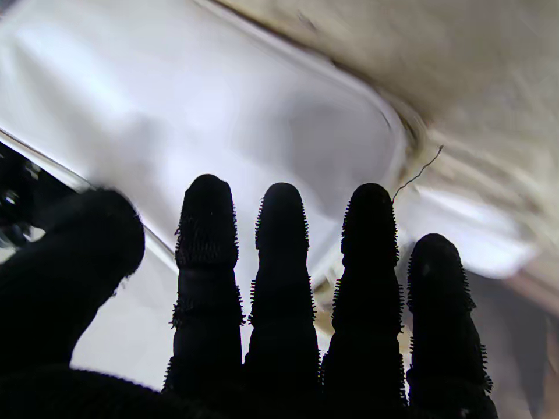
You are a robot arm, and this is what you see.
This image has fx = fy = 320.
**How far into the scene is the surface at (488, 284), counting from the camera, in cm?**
Depth: 47.5 centimeters.

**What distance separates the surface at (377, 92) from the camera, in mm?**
The depth is 158 millimeters.

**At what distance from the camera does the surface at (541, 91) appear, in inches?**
Depth: 3.7 inches.

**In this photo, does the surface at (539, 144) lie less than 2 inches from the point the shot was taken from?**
nope

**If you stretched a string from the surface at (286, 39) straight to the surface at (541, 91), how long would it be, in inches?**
Approximately 4.4 inches.

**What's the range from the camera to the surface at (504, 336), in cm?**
Approximately 45.4 centimeters.

